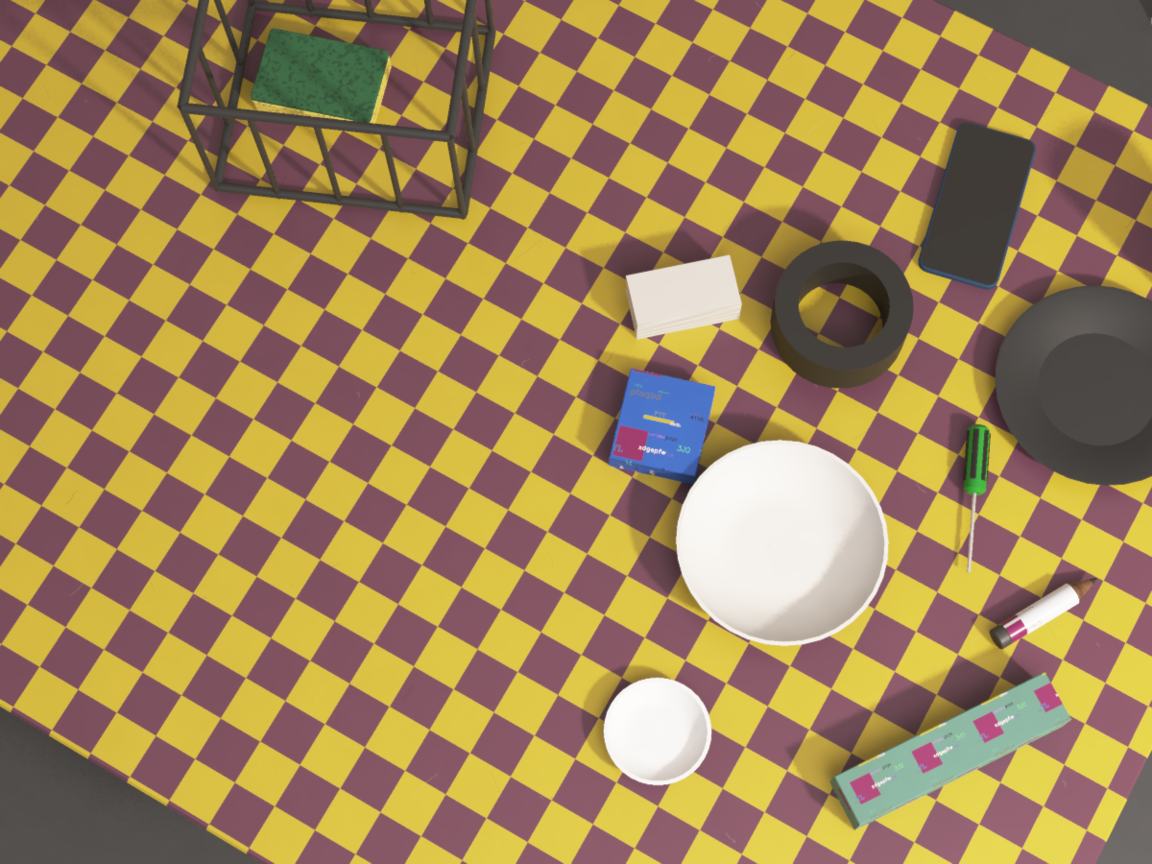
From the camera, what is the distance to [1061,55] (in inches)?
110.55

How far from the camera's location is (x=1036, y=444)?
171.4 cm

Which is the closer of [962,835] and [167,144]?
[962,835]

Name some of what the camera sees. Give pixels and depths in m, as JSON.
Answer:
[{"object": "sponge", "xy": [321, 78], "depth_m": 1.812}, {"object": "marker", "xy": [1039, 612], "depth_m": 1.667}]

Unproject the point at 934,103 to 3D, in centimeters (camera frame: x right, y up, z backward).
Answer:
(31.8, 29.1, -182.5)

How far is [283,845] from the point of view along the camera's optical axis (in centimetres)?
163.9

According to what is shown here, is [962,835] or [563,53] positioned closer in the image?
[962,835]

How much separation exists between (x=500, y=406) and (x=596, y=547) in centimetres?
14.8

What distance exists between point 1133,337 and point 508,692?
1.996 feet

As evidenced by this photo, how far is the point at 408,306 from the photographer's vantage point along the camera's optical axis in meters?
1.77

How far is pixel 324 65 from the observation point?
71.49 inches

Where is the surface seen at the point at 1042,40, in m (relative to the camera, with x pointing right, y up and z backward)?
(0.637, 0.535, -2.815)

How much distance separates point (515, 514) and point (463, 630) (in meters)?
0.11

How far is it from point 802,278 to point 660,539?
24.8 cm

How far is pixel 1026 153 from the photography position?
180.0 centimetres

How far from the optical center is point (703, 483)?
169.0 cm

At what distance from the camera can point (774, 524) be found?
170.8 centimetres

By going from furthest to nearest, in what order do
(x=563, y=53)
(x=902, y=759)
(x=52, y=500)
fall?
(x=563, y=53) > (x=52, y=500) > (x=902, y=759)
